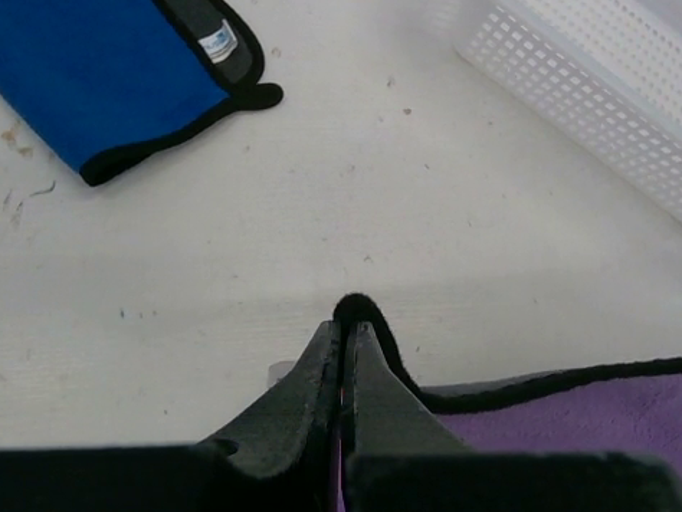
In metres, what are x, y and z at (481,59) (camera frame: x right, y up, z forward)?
(0.111, 0.156, 0.433)

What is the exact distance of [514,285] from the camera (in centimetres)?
40.9

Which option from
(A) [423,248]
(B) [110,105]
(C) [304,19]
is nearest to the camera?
(B) [110,105]

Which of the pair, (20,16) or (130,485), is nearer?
(130,485)

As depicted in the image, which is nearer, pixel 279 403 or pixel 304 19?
pixel 279 403

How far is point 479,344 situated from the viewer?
15.39 inches

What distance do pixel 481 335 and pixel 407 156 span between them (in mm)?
143

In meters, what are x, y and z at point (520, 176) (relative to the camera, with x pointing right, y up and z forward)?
(0.143, 0.064, 0.438)

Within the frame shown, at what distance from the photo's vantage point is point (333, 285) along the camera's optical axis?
37.8cm

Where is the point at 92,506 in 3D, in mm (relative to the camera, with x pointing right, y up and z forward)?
(-14, -14, 33)

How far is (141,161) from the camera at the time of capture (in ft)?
1.206

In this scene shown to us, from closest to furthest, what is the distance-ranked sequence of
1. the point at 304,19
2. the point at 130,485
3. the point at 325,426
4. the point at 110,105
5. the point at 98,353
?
the point at 130,485
the point at 325,426
the point at 98,353
the point at 110,105
the point at 304,19

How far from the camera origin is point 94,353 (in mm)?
334

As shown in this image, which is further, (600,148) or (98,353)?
(600,148)

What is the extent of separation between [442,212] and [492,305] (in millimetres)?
78

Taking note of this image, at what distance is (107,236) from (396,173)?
0.654ft

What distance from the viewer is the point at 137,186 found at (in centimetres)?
36.6

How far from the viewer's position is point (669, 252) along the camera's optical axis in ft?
1.484

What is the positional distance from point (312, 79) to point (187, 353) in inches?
8.47

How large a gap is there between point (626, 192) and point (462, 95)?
0.538ft

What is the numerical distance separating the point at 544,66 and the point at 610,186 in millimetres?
133

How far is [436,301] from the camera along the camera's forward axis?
1.287ft

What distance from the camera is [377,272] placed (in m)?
0.388
